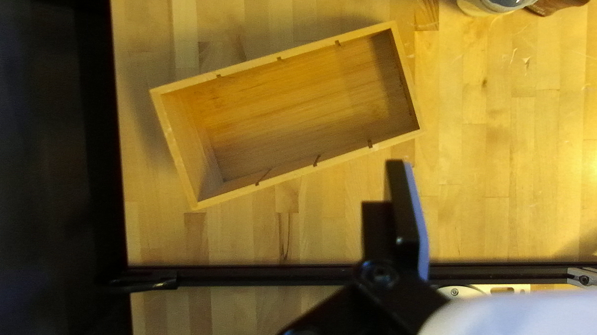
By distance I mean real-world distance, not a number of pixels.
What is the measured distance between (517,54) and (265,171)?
323 millimetres

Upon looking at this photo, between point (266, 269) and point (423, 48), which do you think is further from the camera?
point (266, 269)

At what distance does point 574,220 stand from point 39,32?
0.744 meters

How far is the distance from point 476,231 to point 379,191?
127 millimetres

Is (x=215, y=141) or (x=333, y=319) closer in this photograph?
(x=333, y=319)

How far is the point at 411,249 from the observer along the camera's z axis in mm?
109

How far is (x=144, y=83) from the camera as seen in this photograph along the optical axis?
62.4 centimetres

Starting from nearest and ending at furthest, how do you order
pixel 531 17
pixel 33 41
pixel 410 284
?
pixel 410 284, pixel 531 17, pixel 33 41

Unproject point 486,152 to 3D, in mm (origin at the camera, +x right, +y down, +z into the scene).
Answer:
(223, -18, 592)

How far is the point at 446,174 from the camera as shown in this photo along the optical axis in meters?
0.602

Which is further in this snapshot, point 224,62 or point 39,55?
point 39,55

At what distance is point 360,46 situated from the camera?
577 millimetres

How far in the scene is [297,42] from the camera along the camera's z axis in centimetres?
59.6

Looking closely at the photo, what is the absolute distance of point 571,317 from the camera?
0.241 feet

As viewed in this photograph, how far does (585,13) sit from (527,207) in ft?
0.772

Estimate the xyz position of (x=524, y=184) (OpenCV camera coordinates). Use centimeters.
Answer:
(27.0, 2.0, 59.3)

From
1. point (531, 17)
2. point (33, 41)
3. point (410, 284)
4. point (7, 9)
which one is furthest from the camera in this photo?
point (33, 41)

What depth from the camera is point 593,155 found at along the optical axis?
57.8 centimetres

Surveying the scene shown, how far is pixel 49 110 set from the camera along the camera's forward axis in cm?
74.7

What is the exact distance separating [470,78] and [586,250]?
0.253 meters

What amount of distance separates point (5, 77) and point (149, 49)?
0.657ft

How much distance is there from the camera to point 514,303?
77mm

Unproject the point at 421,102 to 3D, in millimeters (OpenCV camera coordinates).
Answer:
(145, -77, 591)
